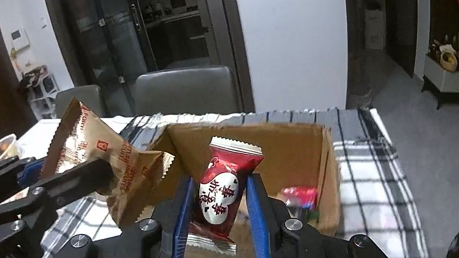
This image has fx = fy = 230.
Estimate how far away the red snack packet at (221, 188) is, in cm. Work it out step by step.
True size ≈ 2.2 cm
Edges: (200, 183), (242, 194)
Size in the image = √((242 − 200)² + (194 − 183)²) = 43 px
Distance from the camera = focal length × true size / size in the image = 230 × 2.2 / 43 = 11.8 cm
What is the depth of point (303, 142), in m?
0.297
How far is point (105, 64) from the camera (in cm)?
177.0
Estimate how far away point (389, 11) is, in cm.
224.5
